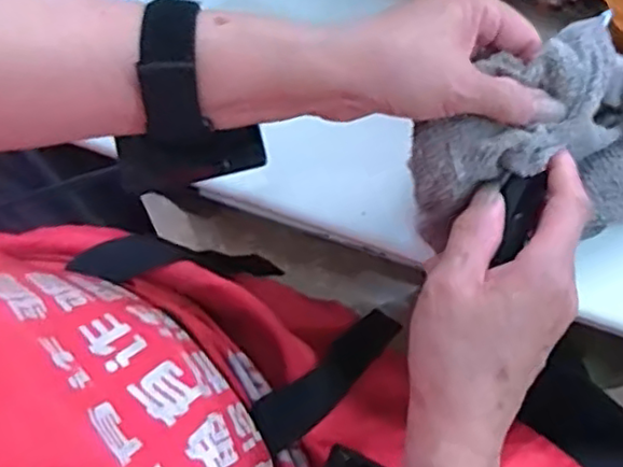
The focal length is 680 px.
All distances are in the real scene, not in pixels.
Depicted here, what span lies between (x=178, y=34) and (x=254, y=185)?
6.30 inches

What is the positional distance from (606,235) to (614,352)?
40.8 cm

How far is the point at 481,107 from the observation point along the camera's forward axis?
31.1cm

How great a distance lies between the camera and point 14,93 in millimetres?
294

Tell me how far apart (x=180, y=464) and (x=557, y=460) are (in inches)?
10.40

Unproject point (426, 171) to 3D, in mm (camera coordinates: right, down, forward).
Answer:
(57, -31, 336)

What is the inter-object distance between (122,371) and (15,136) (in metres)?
0.109

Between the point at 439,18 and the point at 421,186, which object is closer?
the point at 439,18

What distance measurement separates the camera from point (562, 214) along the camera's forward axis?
0.309 metres

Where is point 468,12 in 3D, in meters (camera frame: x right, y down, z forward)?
(0.074, -0.105, 0.307)

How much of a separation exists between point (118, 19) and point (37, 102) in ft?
0.152

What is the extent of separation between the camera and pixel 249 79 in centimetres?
30.0

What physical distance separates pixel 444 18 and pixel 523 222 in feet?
0.359

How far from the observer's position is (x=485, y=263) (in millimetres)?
315

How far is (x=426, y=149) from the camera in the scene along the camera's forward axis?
0.333 m

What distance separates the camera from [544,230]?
30.8 cm

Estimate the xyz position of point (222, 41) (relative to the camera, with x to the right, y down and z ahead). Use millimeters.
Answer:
(-37, -83, 296)

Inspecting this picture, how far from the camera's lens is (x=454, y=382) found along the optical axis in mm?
299

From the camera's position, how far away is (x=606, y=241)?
41.5 centimetres
